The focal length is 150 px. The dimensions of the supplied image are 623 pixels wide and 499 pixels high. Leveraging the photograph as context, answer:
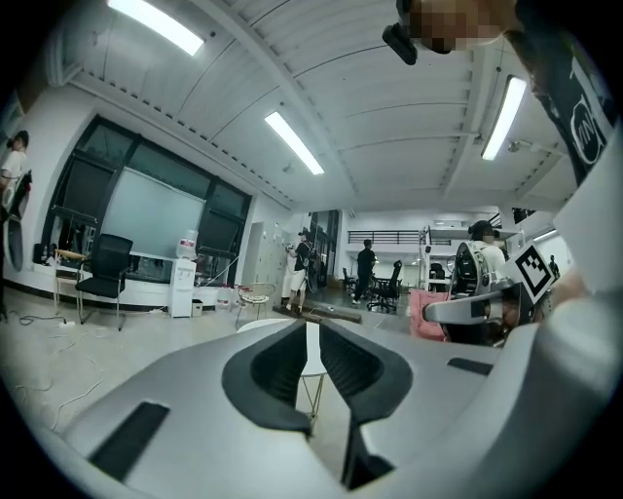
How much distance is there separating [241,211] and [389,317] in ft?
12.912

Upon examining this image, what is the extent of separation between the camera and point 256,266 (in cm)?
271.7

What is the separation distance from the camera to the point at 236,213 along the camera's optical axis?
309.7 cm

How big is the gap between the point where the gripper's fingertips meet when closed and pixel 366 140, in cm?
245.0

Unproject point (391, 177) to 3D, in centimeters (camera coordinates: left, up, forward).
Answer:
(-155.1, 137.6, 246.9)

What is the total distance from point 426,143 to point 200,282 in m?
4.258

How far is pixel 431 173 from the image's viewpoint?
2.039 meters

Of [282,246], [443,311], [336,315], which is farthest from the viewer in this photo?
[282,246]

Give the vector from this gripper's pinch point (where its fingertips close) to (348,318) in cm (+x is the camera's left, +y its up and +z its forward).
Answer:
(-71.2, -131.5, 258.4)

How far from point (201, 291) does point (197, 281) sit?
0.737ft

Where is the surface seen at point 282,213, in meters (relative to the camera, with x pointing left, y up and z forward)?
(0.803, 0.982, 3.999)

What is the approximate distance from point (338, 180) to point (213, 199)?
2599 mm

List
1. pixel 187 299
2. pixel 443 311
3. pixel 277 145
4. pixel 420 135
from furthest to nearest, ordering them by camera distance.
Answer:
pixel 277 145, pixel 187 299, pixel 420 135, pixel 443 311

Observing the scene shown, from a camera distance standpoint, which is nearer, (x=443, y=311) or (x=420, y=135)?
(x=443, y=311)

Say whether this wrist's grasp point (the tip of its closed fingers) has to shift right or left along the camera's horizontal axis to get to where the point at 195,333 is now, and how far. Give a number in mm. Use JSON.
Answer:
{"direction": "left", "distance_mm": 1408}

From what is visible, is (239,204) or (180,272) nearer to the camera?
(180,272)

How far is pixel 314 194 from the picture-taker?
11.735ft

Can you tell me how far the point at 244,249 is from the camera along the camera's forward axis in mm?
2995

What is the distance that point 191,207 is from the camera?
2226 mm

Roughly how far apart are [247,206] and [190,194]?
4.294 ft

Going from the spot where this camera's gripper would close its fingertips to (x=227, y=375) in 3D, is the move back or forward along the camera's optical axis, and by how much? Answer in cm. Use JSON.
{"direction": "back", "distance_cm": 6.0}

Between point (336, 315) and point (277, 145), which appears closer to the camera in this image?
point (277, 145)

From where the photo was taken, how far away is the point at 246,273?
280.2cm

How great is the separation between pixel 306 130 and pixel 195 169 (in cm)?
218.6

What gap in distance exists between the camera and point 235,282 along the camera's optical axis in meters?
2.934

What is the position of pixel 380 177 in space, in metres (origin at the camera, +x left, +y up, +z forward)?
(-1.333, 1.383, 2.538)

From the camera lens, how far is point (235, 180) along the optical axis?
275.6 cm
